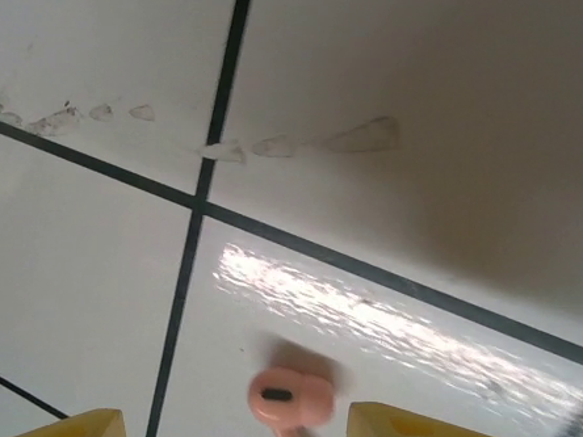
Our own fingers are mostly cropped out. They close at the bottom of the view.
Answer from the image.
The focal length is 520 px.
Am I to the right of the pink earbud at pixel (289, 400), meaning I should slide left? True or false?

False

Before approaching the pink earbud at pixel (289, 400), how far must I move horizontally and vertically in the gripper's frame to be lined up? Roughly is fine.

Right 0.01 m, then down 0.02 m.

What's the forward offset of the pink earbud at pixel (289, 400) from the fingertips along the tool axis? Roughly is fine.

Roughly 0.03 m.

